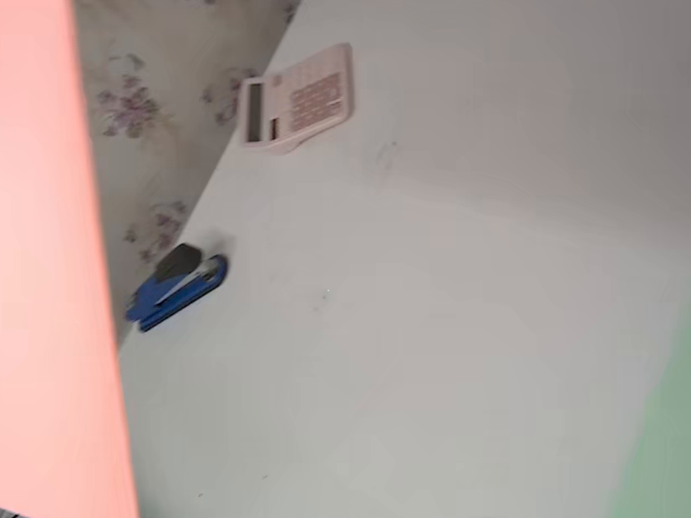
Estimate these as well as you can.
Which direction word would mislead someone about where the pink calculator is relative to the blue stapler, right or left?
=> left
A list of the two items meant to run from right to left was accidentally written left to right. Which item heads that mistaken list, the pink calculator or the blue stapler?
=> the blue stapler
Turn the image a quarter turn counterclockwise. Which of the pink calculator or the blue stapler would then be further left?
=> the pink calculator
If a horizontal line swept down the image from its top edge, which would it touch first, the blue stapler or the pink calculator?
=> the pink calculator
